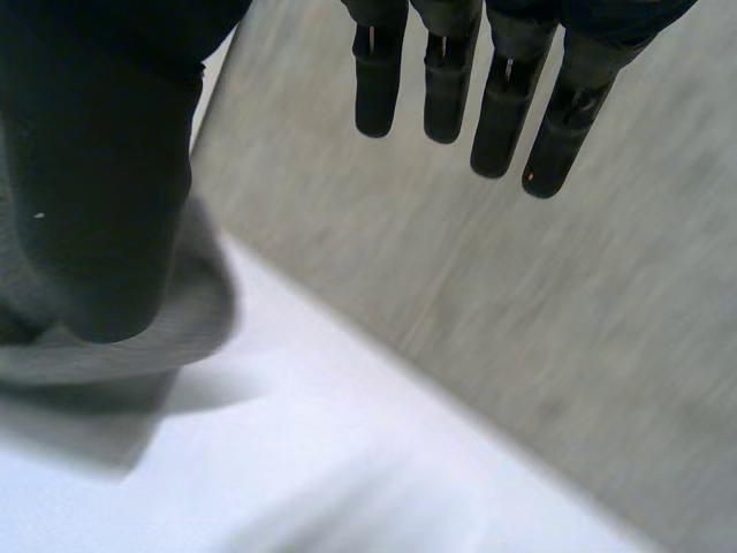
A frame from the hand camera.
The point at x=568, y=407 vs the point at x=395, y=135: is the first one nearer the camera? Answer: Yes
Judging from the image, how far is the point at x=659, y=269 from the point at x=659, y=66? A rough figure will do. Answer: 231 mm
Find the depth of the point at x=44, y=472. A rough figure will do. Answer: 264 mm
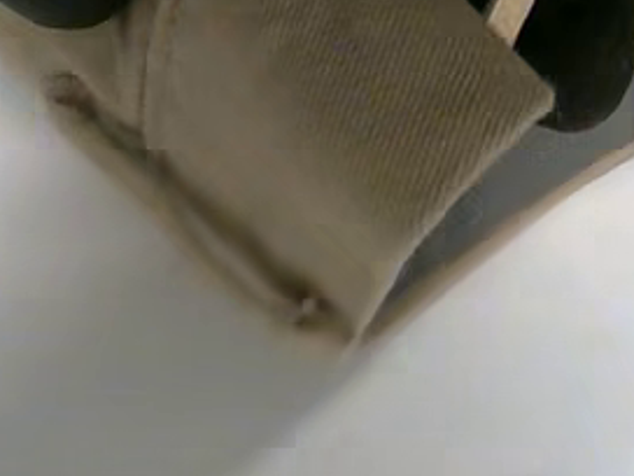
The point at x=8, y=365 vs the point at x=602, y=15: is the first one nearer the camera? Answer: No
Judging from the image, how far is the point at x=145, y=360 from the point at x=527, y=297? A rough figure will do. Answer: 98 mm
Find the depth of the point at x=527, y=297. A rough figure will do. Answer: 230 mm
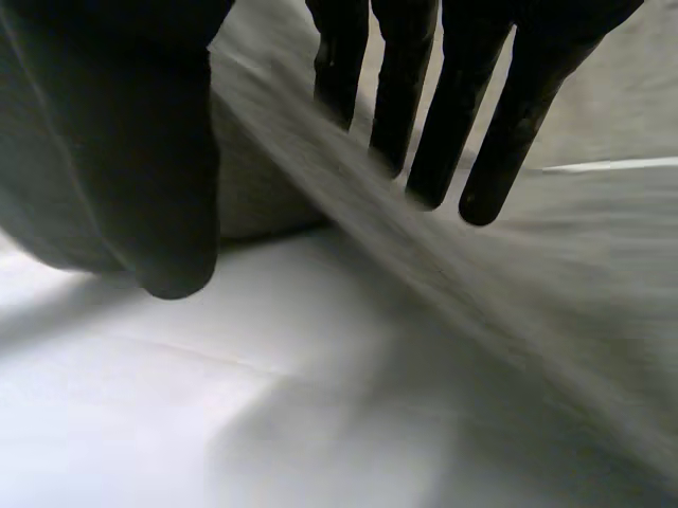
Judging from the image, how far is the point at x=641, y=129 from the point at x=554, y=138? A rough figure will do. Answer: 96 mm
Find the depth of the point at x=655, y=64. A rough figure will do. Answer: 484 mm
